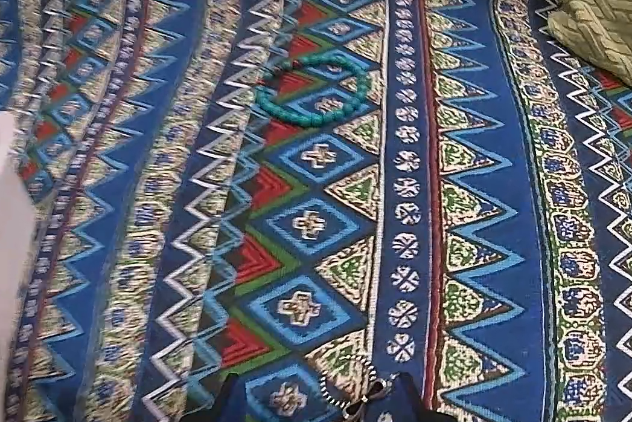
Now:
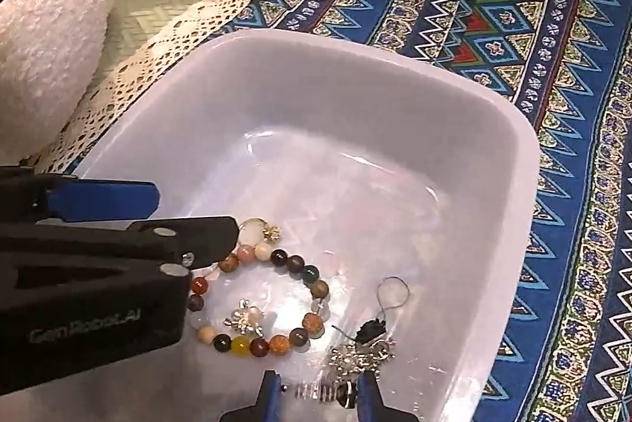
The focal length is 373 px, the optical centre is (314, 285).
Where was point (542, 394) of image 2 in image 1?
[102, 357]
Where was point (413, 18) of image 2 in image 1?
[37, 52]
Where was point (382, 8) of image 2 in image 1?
[19, 59]
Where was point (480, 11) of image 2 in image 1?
[77, 9]
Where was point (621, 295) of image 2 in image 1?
[192, 205]
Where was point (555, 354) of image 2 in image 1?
[109, 310]
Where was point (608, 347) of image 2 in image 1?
[172, 276]
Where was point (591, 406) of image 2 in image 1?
[157, 355]
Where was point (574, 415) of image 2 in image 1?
[139, 371]
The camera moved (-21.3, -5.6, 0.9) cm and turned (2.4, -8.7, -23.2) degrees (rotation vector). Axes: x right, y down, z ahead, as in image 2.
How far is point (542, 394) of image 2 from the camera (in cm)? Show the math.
Match in image 1: (102, 357)
Lens distortion: too large to triangulate
Depth by eye ≈ 16.8 cm
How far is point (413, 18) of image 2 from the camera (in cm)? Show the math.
Match in image 1: (37, 52)
Lens distortion: too large to triangulate
Depth by eye ≈ 26.4 cm
